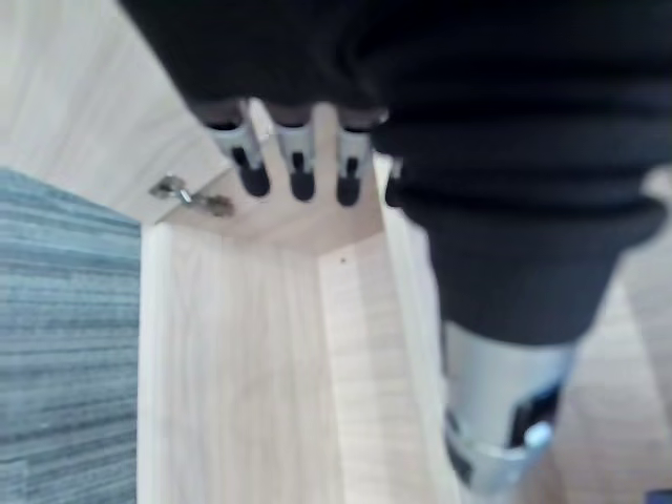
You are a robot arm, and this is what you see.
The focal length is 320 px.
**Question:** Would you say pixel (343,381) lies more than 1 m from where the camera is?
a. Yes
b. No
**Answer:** b

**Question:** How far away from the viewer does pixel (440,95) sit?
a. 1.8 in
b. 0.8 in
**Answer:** a

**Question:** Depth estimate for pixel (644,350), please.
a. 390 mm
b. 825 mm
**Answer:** a

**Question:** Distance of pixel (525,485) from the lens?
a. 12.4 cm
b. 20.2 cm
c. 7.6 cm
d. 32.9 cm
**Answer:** d

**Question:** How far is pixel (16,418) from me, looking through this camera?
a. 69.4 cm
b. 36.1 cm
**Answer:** b

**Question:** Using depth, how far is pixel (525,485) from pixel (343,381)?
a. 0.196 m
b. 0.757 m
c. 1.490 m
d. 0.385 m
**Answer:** d

